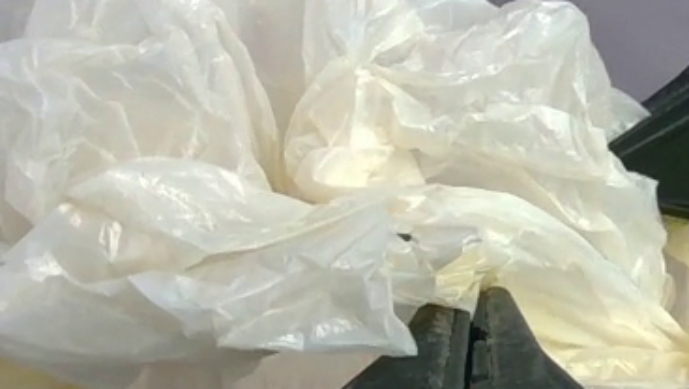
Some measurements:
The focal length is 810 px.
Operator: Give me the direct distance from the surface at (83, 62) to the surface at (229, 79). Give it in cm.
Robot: About 2.7 centimetres.
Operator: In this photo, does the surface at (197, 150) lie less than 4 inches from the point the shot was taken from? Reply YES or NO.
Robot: NO.
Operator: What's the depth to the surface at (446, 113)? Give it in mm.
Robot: About 160 millimetres.
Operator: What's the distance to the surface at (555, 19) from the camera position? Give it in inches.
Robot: About 7.0 inches.
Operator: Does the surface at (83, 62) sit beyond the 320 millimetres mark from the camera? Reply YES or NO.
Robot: NO.
